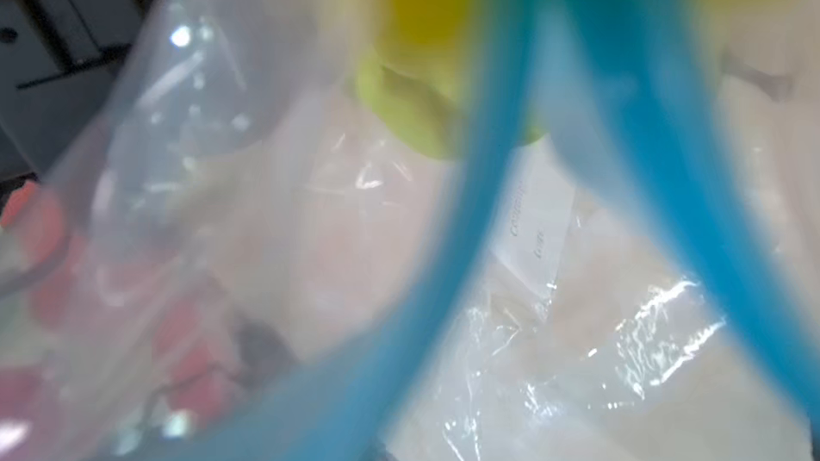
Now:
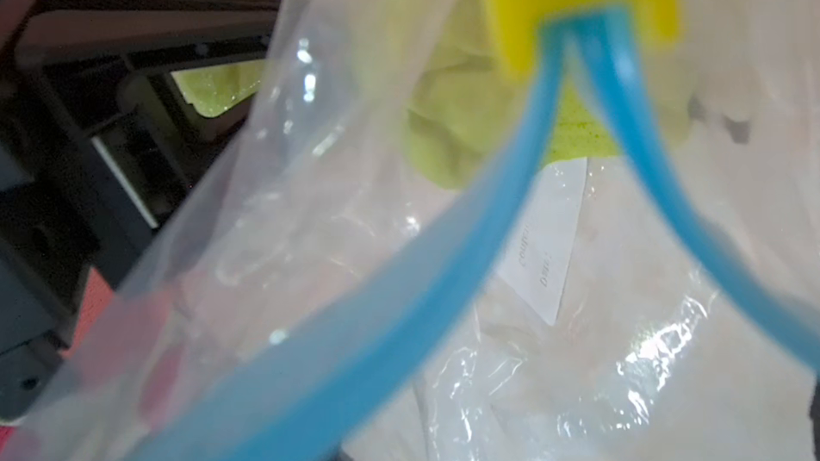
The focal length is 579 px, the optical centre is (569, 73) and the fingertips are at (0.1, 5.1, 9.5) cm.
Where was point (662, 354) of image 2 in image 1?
[663, 338]
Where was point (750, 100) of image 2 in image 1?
[788, 54]
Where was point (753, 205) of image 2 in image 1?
[789, 178]
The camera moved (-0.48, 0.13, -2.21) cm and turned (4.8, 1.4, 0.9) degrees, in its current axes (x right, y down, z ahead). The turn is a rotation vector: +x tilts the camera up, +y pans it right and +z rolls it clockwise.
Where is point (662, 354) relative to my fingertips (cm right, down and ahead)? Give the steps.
In image 1: (663, 338)
Lens distortion: small
Without the rotation = (663, 338) rotated by (-4.8, -1.4, -0.9) degrees = (657, 396)
Shift in y = 396 - 354 = 42 px
Pixels from centre = 396 - 73 = 323 px
Depth = (focal length · move down - pixels from centre · move ahead) / shift = (579 · 0.13 - 323 · (-2.21)) / 42 = (75.27 - (-713.83)) / 42 = 789.1 / 42 = 18.8 cm
Right of the camera ≈ 3.0 cm
Down from the camera ≈ 8.5 cm
Offset = (right, down, depth) - fingertips = (3.0, 8.5, 18.8) - (0.1, 5.1, 9.5) = (2.9, 3.4, 9.3) cm
Between the fingers? no
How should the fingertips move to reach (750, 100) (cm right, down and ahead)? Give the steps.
In image 1: (788, 54)
Lens distortion: small, but non-square pixels can throw off triangulation
Estimated depth ≈ 14.5 cm
Right of the camera = (x - centre x) · depth / focal length = (750 - 569) · 14.5 / 579 = 4.5 cm
Down from the camera = (y - centre y) · depth / focal length = (100 - 73) · 14.5 / 579 = 0.7 cm
Offset = (right, down, depth) - fingertips = (4.5, 0.7, 14.5) - (0.1, 5.1, 9.5) = (4.4, -4.4, 5.0) cm
Between the fingers? no
